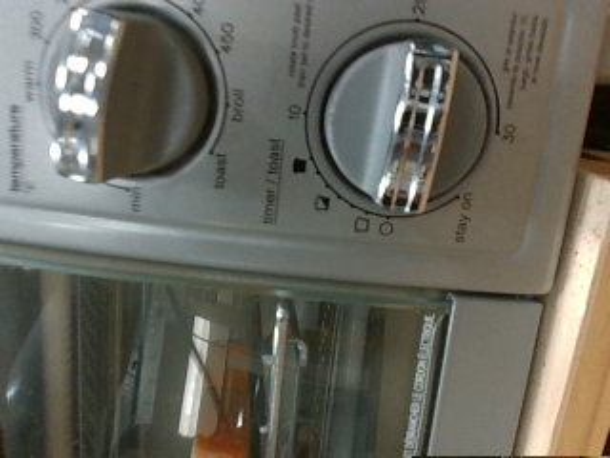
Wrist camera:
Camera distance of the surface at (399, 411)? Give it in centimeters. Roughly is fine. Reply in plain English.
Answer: 16 cm, roughly.
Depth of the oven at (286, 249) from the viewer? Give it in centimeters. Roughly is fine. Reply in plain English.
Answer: That's 14 cm.
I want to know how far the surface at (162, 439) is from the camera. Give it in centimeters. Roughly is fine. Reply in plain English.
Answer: Roughly 17 cm.
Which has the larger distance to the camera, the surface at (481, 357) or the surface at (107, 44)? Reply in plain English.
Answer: The surface at (481, 357), I'd say.
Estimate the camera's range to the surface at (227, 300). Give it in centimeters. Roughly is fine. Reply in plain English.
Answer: About 15 cm.
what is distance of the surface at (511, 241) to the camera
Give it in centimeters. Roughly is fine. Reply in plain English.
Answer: The depth is 14 cm.
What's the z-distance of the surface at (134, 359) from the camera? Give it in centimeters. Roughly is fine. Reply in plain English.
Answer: Close to 17 cm.
